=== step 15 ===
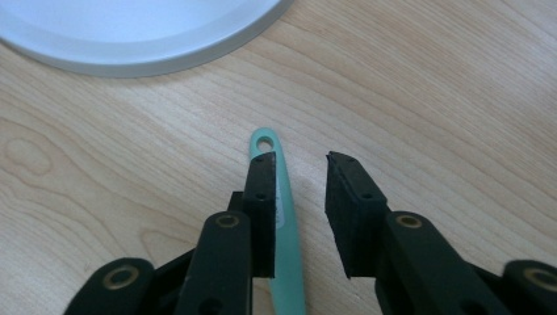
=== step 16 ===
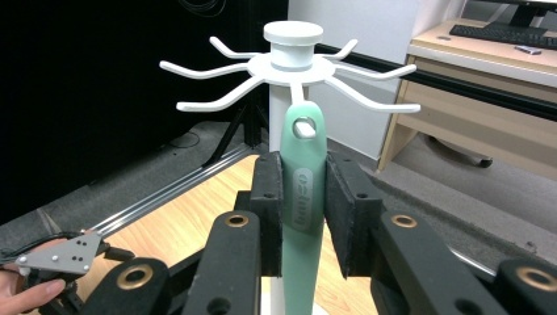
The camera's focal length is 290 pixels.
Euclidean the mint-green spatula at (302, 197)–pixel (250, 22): 129 cm.
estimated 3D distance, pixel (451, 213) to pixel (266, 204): 159 cm.
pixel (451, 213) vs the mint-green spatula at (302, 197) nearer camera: The mint-green spatula at (302, 197).
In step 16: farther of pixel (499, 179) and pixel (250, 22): Pixel (499, 179).
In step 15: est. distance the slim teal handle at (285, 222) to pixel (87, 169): 10 cm.
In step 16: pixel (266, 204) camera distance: 7 cm.
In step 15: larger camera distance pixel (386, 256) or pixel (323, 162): Pixel (323, 162).
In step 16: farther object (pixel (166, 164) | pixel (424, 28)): Pixel (166, 164).
